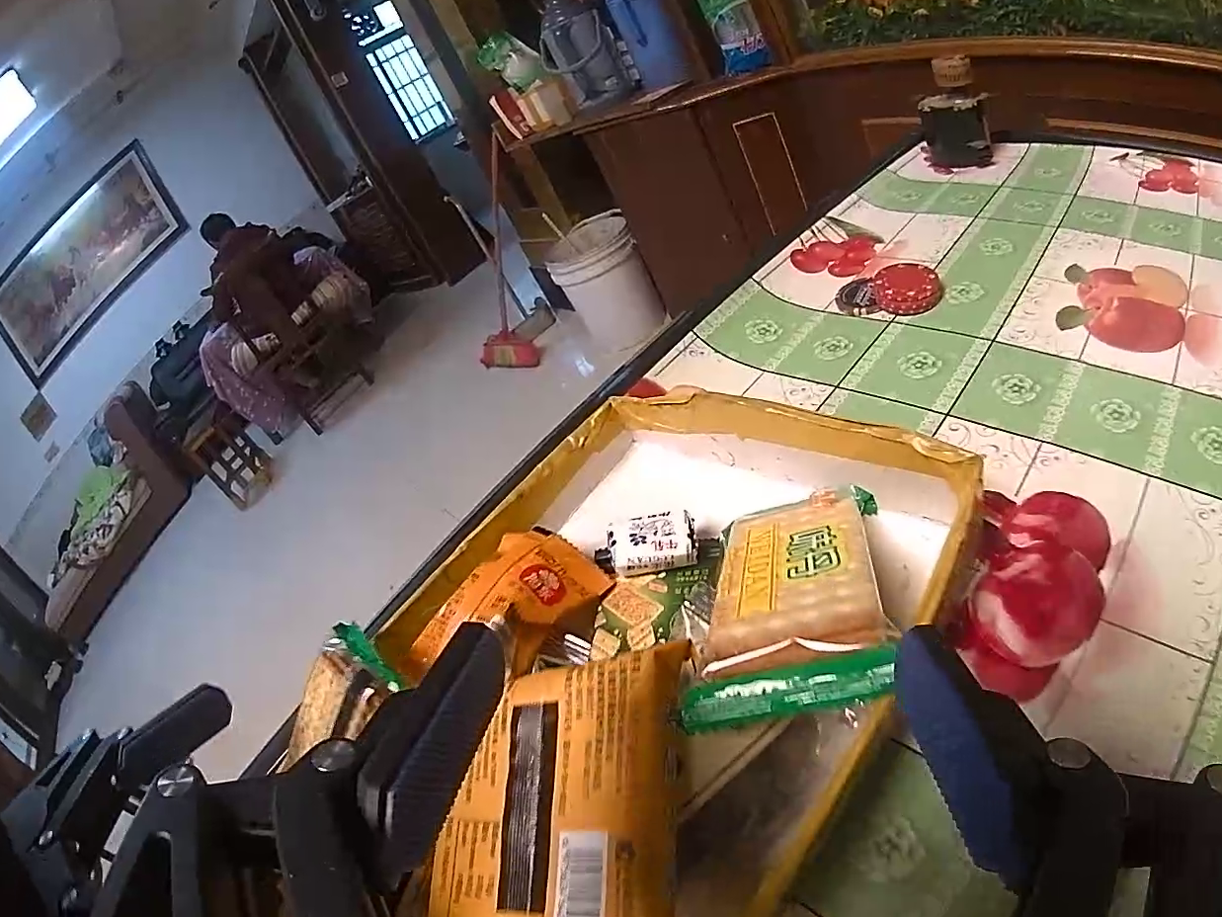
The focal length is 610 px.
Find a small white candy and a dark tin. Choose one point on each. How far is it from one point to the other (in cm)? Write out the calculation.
Small white candy: at (651, 544), depth ≈ 23.3 cm
Dark tin: at (859, 296), depth ≈ 33.6 cm
Offset in the image plane ≈ 17.1 cm
Depth offset = 33.6 - 23.3 = 10.3 cm
Total distance = √(offset in the image plane² + depth offset²) = √(17.1² + 10.3²) = 20.0 cm
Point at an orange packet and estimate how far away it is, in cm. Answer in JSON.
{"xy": [562, 816], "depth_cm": 12.8}
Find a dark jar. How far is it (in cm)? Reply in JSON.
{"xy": [954, 129], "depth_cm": 40.8}
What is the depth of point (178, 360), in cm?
307.4
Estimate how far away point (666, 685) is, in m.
0.149
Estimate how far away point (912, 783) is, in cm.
15.8
